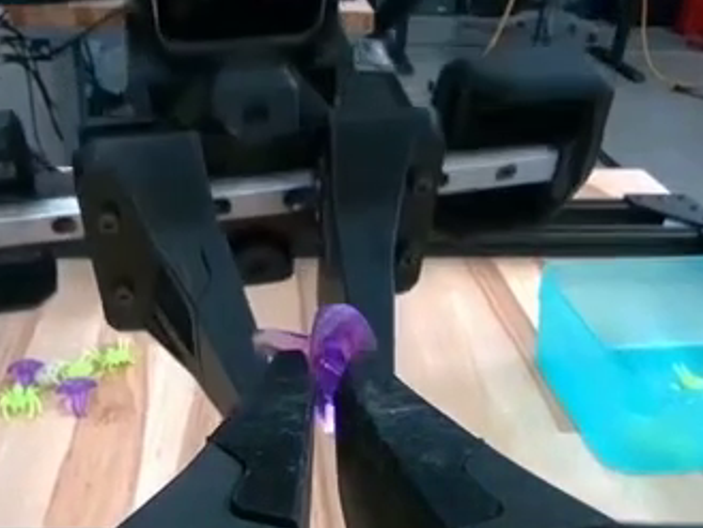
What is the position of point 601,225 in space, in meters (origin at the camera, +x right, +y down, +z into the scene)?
(0.213, -0.033, 0.626)

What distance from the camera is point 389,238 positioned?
15.5 cm

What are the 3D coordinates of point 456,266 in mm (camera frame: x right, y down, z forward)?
(83, 2, 580)

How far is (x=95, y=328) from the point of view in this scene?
0.462m

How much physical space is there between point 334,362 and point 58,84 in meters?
1.694

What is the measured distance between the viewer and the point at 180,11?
0.165m

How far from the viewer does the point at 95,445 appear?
1.218 feet

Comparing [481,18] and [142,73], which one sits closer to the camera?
[142,73]

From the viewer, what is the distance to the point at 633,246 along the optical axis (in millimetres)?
606

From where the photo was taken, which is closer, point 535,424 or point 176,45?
point 176,45

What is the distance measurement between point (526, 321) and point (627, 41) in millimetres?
4767

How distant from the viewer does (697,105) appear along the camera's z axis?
3999 millimetres

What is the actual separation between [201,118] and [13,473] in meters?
0.269

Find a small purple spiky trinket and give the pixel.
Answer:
(338, 347)

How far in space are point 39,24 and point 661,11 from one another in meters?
4.491

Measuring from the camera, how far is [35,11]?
142.7 cm

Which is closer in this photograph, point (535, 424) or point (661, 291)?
point (535, 424)

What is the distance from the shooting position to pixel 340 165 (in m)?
0.158
